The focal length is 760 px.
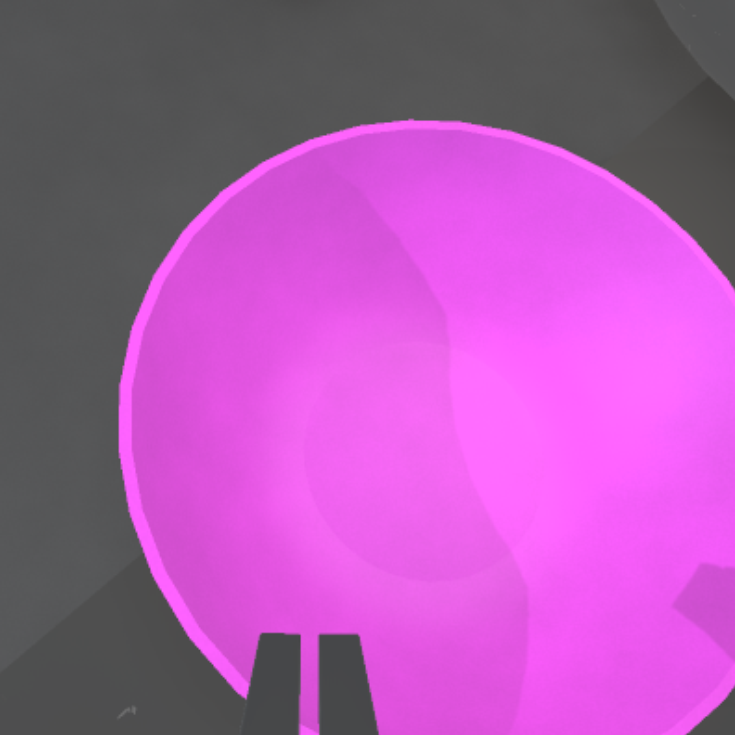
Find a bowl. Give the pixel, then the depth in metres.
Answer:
[463,451], 0.245 metres

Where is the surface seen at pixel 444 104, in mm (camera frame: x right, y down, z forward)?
(29, -100, 300)

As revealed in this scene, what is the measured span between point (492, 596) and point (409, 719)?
0.053 m

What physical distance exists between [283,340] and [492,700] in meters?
0.119

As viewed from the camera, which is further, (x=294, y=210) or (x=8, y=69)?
(x=8, y=69)

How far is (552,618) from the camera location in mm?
222

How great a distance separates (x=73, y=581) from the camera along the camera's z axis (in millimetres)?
211

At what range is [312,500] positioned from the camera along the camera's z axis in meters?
0.229

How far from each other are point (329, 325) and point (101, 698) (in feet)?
0.423

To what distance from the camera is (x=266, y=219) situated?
221 mm

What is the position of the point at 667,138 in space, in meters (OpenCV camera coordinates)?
(0.117, -0.090, 0.315)

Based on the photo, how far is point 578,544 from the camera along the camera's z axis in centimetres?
23.7

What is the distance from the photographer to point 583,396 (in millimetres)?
253

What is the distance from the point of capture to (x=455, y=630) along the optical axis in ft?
0.720

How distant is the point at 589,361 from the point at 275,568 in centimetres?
12.1

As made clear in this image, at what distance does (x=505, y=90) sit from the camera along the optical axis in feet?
1.012
